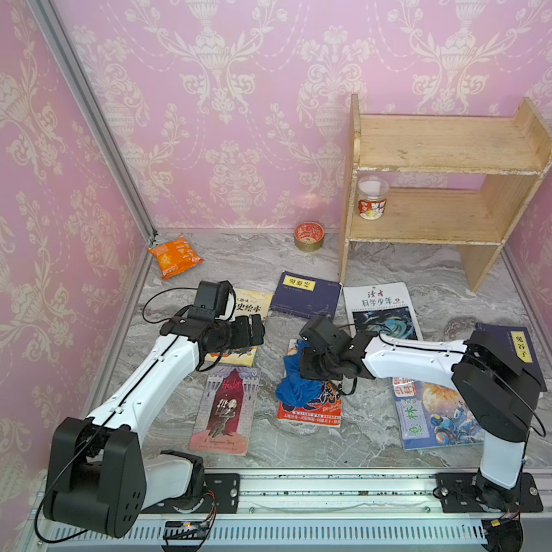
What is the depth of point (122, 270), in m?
1.107
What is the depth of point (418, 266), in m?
1.144
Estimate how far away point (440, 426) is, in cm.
82.3
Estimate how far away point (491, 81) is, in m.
0.890
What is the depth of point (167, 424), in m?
0.838
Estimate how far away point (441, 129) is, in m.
0.850
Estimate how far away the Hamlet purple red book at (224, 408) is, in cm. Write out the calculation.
Physical size ≈ 19.7 cm
Opposite edges: (218, 452), (230, 364)
Size in pixels = √((230 - 218)² + (452 - 364)²) = 89 px
Focal length ≈ 370 px
Distance = focal length × physical size / size in pixels = 370 × 19.7 / 89 = 81.9 cm
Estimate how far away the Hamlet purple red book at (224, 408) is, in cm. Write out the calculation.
Physical size ≈ 13.4 cm
Opposite edges: (196, 404), (252, 412)
Size in pixels = √((252 - 196)² + (412 - 404)²) = 57 px
Distance = focal length × physical size / size in pixels = 370 × 13.4 / 57 = 87.0 cm
